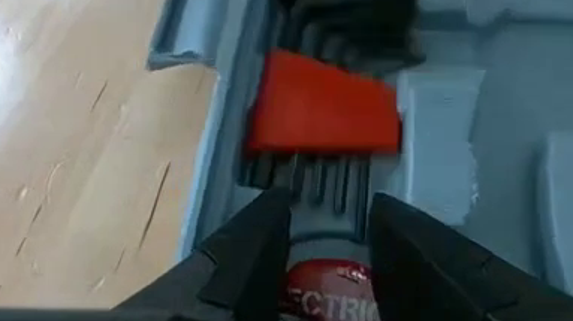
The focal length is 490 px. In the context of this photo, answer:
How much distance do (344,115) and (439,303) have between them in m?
0.06

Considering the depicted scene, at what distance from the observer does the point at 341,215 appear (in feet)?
0.36

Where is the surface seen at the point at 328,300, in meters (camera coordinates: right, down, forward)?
(0.008, 0.028, 0.099)

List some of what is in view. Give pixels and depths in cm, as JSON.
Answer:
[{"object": "red holder", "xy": [322, 109], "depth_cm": 11.9}]

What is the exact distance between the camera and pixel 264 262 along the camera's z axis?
7.8 centimetres

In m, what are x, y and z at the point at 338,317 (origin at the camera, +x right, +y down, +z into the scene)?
(0.010, 0.031, 0.098)

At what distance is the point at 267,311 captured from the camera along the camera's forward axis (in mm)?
83

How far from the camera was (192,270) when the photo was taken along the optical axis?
69mm

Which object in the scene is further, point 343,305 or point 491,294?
point 343,305

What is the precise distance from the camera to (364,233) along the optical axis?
0.358ft

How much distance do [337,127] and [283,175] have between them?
0.02 meters

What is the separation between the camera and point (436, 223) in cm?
8.8

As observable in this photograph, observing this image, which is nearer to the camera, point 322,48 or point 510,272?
point 510,272

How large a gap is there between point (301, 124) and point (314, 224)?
24mm

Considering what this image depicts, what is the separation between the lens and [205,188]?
0.11m

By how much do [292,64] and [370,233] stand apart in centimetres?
4.7

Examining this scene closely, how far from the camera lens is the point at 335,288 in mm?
100

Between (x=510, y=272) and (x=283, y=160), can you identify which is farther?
(x=283, y=160)
